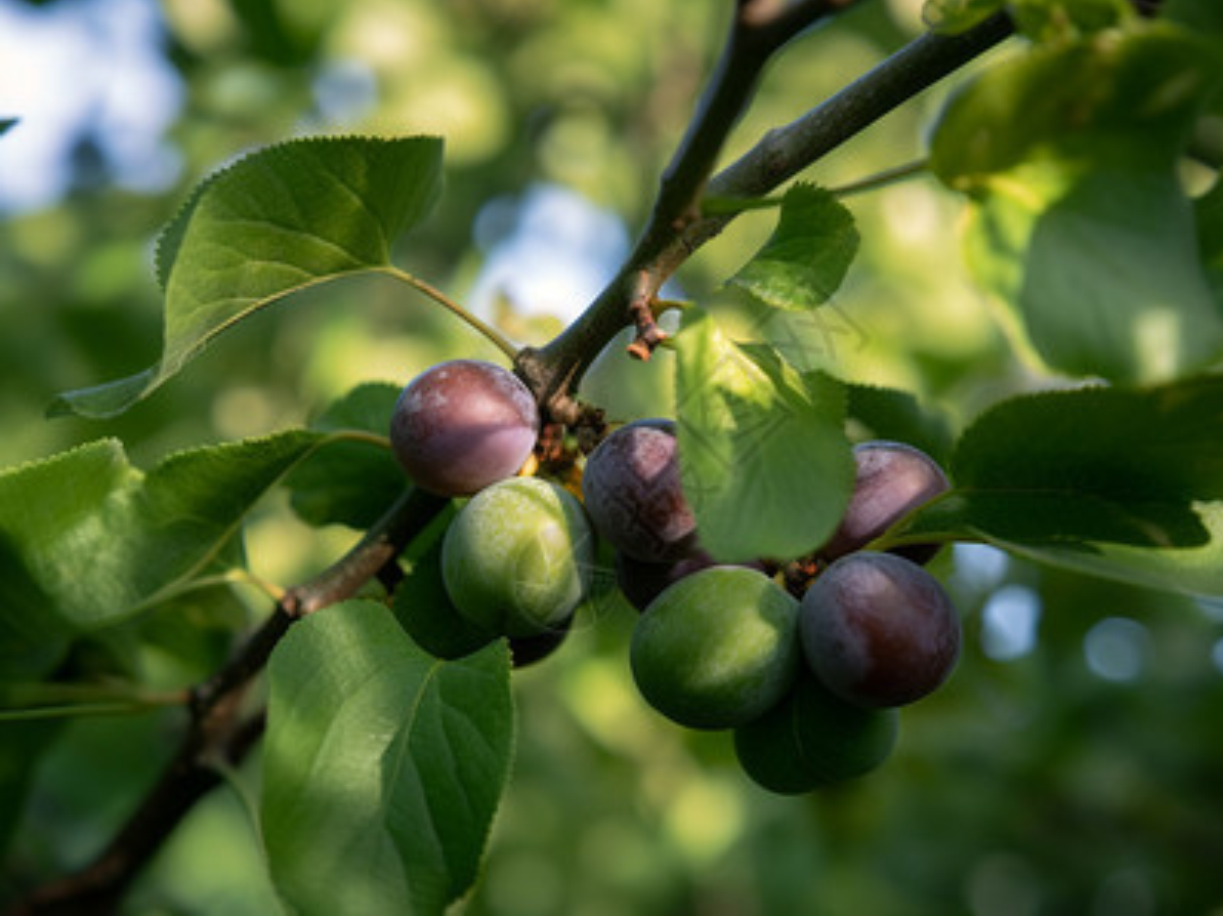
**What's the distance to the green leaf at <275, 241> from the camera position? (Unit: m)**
~0.448 m

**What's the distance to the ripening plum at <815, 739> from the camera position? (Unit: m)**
~0.442 m

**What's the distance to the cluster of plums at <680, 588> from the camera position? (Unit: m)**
~0.437 m

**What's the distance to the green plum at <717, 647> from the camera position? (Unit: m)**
~0.423 m

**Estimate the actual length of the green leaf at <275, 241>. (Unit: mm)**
~104 mm

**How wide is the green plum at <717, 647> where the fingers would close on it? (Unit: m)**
~0.038 m

